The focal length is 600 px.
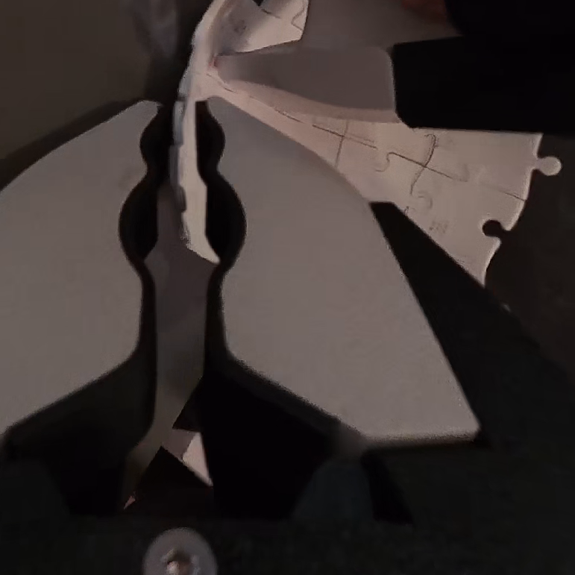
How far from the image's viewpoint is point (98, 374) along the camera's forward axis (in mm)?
70

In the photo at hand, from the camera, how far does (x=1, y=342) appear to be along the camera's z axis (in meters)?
0.07

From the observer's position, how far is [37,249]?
82mm

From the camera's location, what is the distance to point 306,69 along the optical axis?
12.1cm

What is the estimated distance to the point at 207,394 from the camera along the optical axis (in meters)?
0.08

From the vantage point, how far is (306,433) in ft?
0.23

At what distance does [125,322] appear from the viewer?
7.5 centimetres

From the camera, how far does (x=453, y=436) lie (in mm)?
72
